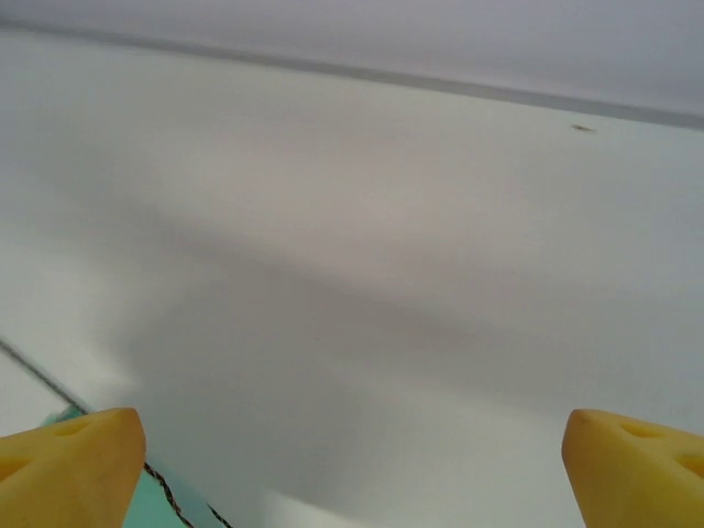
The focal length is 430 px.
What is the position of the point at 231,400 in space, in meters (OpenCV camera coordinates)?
(-0.086, 0.097, 0.301)

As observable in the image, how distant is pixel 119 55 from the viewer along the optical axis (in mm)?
554

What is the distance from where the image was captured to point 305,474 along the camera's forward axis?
27.2 centimetres

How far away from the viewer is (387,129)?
0.429 meters

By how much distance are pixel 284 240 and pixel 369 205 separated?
3.17 inches

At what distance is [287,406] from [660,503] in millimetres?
255

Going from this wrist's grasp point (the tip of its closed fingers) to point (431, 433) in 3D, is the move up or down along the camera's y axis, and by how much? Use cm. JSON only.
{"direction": "down", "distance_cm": 7.5}

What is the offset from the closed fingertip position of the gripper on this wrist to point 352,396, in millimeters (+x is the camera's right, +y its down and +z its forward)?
(-2, 56, 201)

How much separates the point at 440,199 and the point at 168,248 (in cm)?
24.3

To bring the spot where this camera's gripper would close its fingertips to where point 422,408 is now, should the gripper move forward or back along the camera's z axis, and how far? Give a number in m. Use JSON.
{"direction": "forward", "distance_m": 0.192}

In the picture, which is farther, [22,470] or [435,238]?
[435,238]

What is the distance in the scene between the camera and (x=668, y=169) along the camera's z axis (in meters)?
0.366

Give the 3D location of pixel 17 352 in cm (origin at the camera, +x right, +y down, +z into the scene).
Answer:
(-26.9, 7.1, 34.0)

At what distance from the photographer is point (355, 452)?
0.905 feet

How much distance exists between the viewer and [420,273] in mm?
340

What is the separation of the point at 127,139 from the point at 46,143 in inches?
3.78

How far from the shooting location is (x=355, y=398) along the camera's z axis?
29.4cm

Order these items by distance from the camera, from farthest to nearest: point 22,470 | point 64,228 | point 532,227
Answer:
point 64,228, point 532,227, point 22,470

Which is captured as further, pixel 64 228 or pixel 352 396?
pixel 64 228

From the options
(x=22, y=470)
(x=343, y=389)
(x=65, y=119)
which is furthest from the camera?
(x=65, y=119)

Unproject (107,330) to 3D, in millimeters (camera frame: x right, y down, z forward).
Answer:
(-198, 54, 341)

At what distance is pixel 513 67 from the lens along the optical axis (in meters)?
0.443

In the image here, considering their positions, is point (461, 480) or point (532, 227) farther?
point (532, 227)

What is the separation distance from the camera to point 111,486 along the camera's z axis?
8.2cm

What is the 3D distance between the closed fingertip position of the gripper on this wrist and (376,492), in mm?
199

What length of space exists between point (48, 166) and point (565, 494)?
21.64 inches

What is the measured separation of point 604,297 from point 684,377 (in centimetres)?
6.9
